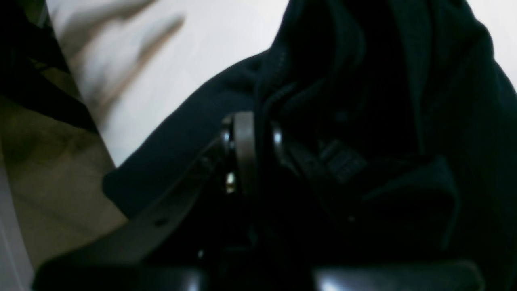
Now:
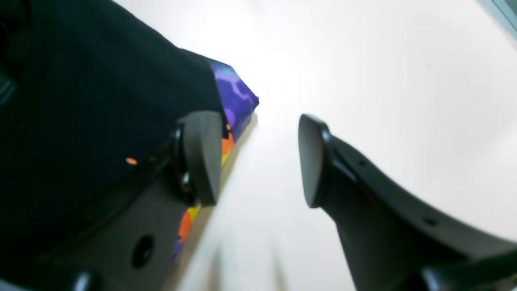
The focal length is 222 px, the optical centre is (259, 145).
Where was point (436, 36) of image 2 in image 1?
out of view
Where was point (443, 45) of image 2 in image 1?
out of view
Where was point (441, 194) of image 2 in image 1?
out of view
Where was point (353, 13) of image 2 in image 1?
out of view
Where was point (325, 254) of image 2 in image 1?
out of view
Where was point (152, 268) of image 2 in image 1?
on the gripper
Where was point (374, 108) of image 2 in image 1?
out of view
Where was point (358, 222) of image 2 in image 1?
on the gripper
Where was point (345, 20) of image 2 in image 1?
out of view
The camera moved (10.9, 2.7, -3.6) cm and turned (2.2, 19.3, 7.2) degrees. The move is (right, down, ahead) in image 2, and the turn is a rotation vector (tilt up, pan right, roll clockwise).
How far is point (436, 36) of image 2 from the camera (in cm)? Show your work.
Match in image 1: out of view, so can't triangulate
Estimated depth ≈ 28.9 cm
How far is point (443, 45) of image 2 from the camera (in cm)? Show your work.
Match in image 1: out of view, so can't triangulate
Estimated depth ≈ 28.7 cm
